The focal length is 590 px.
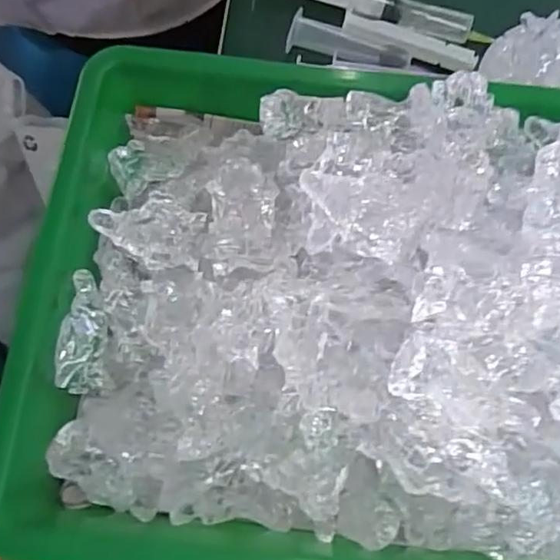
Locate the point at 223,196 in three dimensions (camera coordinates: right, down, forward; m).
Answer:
(-0.033, -0.049, 0.335)

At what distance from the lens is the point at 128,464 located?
32.2 cm

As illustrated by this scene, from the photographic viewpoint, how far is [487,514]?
0.31m

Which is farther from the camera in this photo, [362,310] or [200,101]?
[200,101]

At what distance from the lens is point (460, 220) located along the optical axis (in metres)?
0.30

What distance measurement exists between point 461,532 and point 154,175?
0.26 meters

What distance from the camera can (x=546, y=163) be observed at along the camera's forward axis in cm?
28.9

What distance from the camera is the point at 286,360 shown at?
0.30m

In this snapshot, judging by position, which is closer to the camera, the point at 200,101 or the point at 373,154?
the point at 373,154

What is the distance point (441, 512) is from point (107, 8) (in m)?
0.57

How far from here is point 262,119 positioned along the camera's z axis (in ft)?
1.14

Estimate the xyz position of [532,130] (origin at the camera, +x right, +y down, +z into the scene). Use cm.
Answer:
(14.5, -8.7, 33.5)

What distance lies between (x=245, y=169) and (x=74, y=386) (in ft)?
0.49

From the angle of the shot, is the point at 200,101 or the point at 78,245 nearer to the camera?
the point at 78,245

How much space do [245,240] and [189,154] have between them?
0.253 ft

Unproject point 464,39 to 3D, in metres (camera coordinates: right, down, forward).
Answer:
(0.143, -0.188, 0.446)

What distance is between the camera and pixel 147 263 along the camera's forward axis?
1.082 feet

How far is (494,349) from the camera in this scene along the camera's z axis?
282mm

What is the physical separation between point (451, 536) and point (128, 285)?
0.716ft

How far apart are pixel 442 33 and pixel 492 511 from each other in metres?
0.34

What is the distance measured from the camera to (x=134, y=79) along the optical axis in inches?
14.14
